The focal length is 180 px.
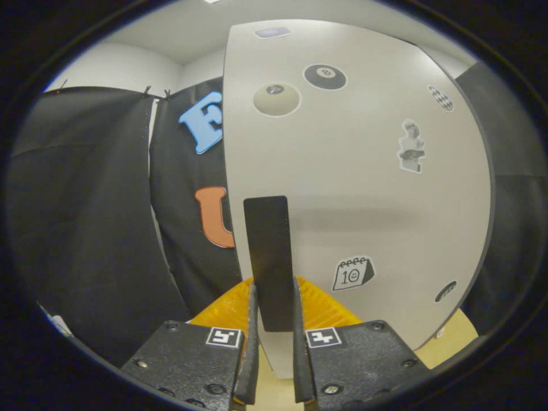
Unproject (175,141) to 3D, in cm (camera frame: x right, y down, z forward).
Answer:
(-57.8, -43.1, 90.7)

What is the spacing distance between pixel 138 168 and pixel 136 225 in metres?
0.349

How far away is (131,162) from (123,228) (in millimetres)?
391

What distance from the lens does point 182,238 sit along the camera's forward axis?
94.5cm

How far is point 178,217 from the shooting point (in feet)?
3.086

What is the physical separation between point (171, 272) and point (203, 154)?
819mm

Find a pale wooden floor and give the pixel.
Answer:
[451,337]

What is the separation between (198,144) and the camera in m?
0.901

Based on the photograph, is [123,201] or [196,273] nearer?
[123,201]

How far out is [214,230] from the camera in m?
0.928

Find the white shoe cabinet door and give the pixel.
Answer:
[359,188]

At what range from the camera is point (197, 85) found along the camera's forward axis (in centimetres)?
84.5

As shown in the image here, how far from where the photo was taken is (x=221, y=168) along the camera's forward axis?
0.900m

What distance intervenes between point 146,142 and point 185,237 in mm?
684

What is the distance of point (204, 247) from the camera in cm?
93.6

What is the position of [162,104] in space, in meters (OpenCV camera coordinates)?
(-0.743, -0.774, 0.864)

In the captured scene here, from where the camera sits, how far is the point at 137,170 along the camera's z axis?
772mm
